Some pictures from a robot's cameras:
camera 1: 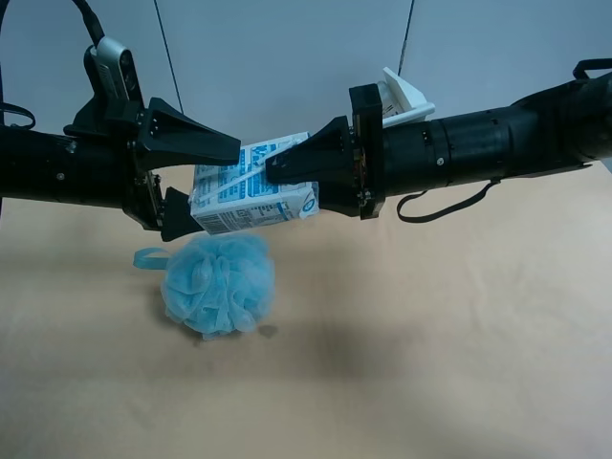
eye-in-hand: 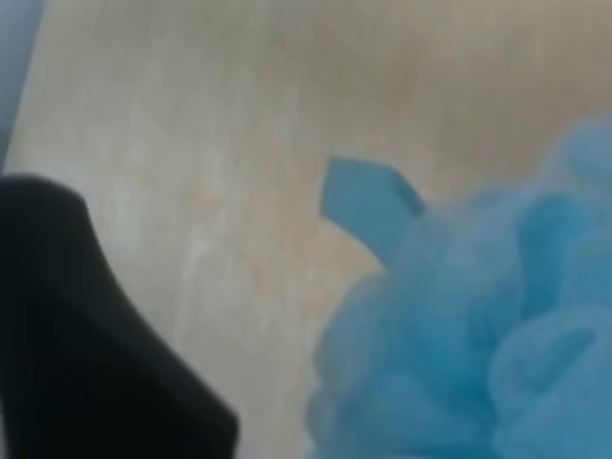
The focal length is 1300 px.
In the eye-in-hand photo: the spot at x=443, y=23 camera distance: 377 millimeters
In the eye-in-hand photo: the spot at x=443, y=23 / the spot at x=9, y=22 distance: 444 millimeters
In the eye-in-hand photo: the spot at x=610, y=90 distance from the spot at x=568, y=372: 140 millimeters
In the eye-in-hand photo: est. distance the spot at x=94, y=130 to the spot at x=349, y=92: 205 millimeters
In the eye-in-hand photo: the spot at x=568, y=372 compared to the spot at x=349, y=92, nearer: the spot at x=568, y=372
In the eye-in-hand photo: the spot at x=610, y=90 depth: 318 millimeters
